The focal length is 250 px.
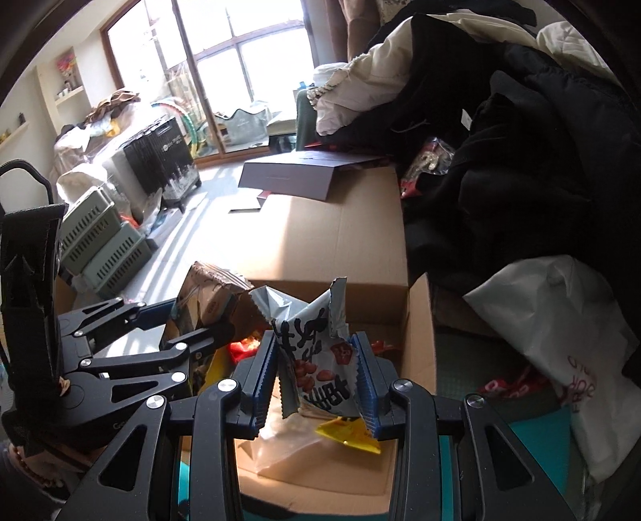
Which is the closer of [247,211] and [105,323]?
[105,323]

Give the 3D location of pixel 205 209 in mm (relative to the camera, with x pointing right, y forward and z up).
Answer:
(-714, 1453, 415)

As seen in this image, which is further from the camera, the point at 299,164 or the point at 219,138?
the point at 219,138

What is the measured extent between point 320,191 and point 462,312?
0.271 metres

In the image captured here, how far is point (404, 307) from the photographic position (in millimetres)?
281

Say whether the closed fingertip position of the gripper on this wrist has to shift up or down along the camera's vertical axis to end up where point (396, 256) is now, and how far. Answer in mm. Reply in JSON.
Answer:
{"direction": "up", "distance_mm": 57}

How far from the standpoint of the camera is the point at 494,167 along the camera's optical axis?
0.167m

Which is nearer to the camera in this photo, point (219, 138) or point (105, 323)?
point (105, 323)

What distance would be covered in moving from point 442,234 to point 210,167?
222.2 cm

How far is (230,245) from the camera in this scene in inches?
45.39

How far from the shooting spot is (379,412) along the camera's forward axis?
0.069 metres

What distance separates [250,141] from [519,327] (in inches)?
98.70

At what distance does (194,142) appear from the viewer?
1.960 meters

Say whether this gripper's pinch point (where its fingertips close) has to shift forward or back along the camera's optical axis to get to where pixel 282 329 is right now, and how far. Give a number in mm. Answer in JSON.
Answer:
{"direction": "back", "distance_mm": 28}

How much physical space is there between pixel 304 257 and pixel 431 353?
192 mm

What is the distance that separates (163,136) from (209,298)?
67.10 inches

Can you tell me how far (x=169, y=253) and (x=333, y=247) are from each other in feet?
4.095

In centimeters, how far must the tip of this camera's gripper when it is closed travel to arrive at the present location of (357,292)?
16.5

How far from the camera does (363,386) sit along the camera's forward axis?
8.7 cm

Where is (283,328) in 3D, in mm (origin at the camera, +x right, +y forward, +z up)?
(-13, 101, -23)

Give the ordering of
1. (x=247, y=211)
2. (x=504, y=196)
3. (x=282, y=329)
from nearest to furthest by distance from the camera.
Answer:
(x=282, y=329) → (x=504, y=196) → (x=247, y=211)

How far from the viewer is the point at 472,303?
241 mm

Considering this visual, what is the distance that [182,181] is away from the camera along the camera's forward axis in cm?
148.9

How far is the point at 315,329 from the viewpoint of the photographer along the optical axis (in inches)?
4.00

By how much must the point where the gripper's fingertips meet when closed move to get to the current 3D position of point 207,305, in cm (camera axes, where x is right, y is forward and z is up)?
(-7.2, 2.0, 1.6)

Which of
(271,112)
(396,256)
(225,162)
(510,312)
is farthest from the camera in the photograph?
(271,112)

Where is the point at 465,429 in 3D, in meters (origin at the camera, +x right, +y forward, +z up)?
(0.047, 0.055, -0.048)
